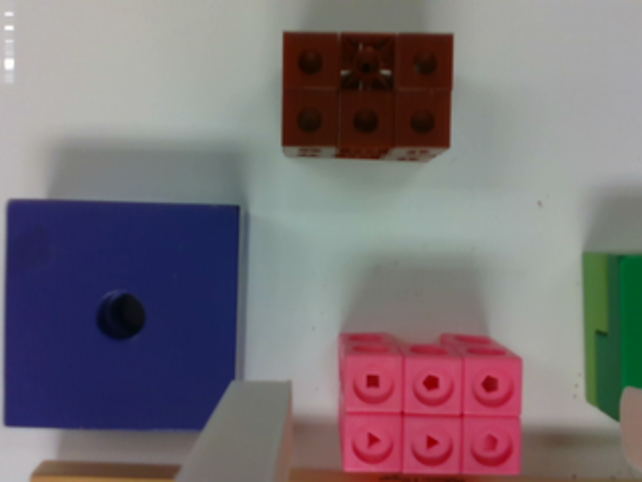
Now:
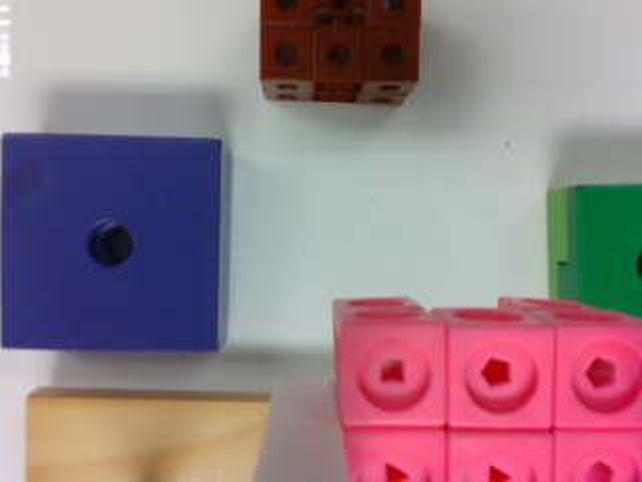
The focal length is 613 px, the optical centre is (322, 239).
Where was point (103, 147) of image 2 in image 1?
[113, 214]
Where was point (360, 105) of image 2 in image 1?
[385, 161]
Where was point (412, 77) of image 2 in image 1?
[443, 143]
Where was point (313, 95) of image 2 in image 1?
[336, 154]
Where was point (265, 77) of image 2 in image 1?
[288, 144]
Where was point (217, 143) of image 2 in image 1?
[235, 209]
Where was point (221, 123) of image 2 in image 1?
[238, 181]
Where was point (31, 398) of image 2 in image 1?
[35, 476]
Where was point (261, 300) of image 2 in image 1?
[278, 368]
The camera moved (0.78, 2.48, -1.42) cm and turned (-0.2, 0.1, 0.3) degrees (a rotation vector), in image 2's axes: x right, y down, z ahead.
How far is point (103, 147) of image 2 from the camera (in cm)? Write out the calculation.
Same point in image 1: (113, 214)
Lens distortion: small
With the camera's turn undone = (113, 214) rotated by (0.2, -0.1, -0.3) degrees = (112, 213)
Shift in y = 213 − 147 = 66 px
Pixels from centre = 213 − 239 = -26 px
Depth = (focal length × move down − pixels from centre × move ahead) ÷ shift = (613 × 2.48 − (-26) × (-1.42)) ÷ 66 = (1520.24 − 36.92) ÷ 66 = 1483.32 ÷ 66 = 22.5 cm
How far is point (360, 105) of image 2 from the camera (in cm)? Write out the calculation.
Same point in image 1: (385, 161)
Lens distortion: small
With the camera's turn undone = (385, 161) rotated by (0.2, -0.1, -0.3) degrees = (384, 159)
Shift in y = 159 − 105 = 54 px
Pixels from centre = 159 − 239 = -80 px
Depth = (focal length × move down − pixels from centre × move ahead) ÷ shift = (613 × 2.48 − (-80) × (-1.42)) ÷ 54 = (1520.24 − 113.6) ÷ 54 = 1406.64 ÷ 54 = 26.0 cm
